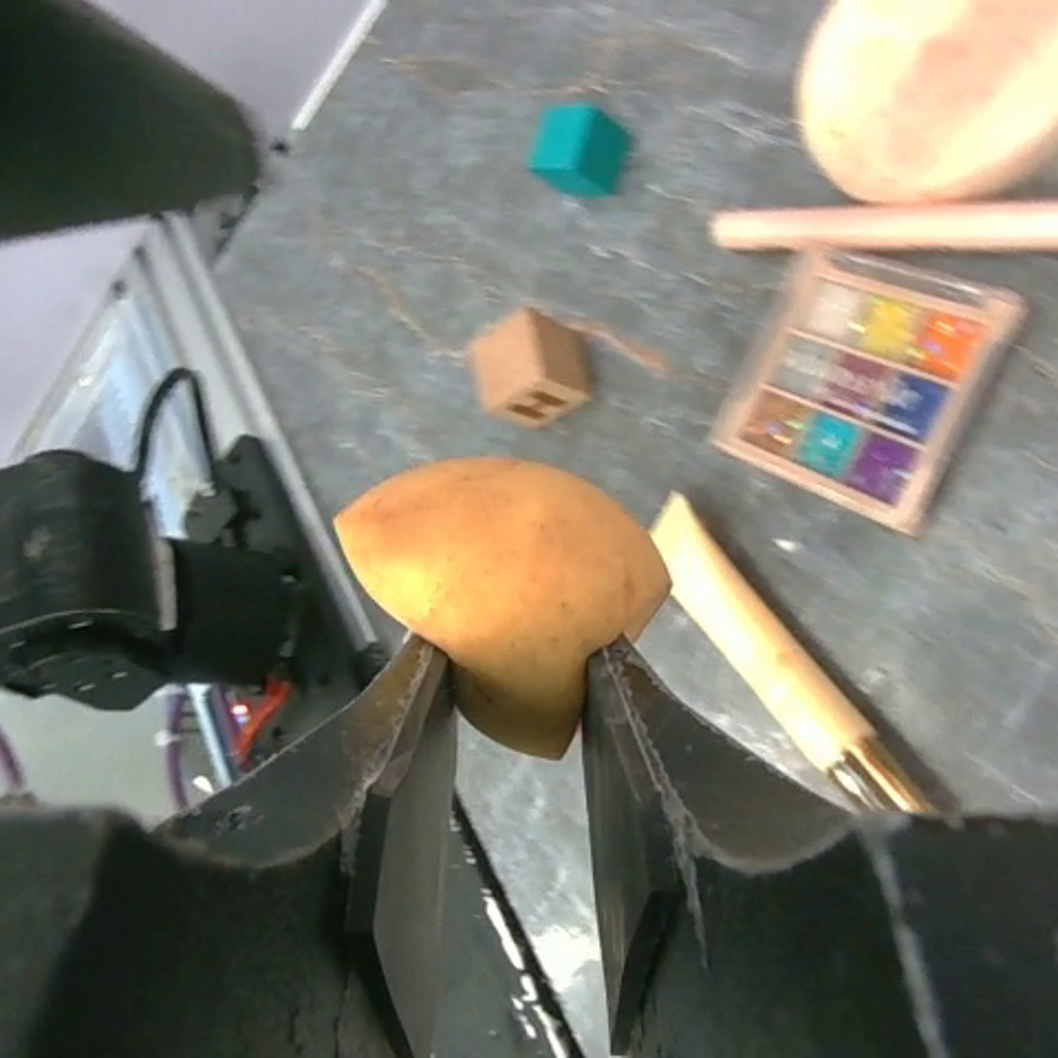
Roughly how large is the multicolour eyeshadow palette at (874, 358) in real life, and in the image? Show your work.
Real size ≈ 7.1 cm
Edge pixels: (811, 490), (917, 270)
Size in pixels = √((917 - 811)² + (490 - 270)²) = 244 px
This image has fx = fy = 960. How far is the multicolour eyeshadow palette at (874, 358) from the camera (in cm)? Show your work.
Depth = focal length · real size / size in pixels = 960 · 7.1 / 244 = 27.9 cm
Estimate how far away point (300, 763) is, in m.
0.088
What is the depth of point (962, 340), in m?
0.266
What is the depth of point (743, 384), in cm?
30.8
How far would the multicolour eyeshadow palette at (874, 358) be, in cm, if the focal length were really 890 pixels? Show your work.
Depth = focal length · real size / size in pixels = 890 · 7.1 / 244 = 25.9 cm
